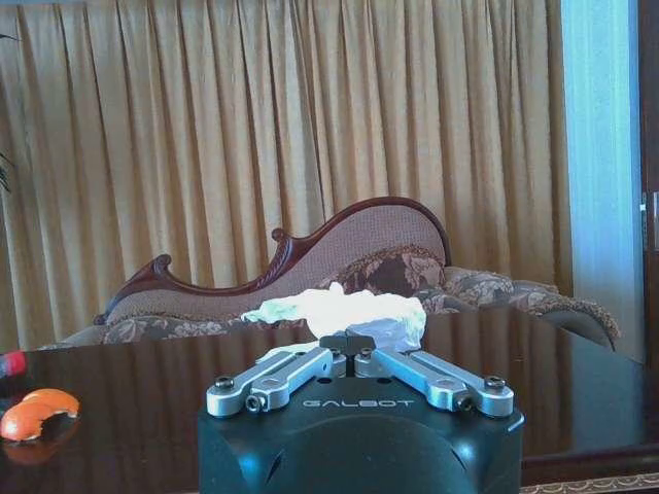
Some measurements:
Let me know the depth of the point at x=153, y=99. Depth: 2.33m.
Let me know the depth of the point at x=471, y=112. Depth: 2.46m.
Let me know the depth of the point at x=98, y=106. Depth: 2.32m.
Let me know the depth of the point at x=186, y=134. Depth: 2.35m.
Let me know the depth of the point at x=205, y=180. Depth: 2.38m.
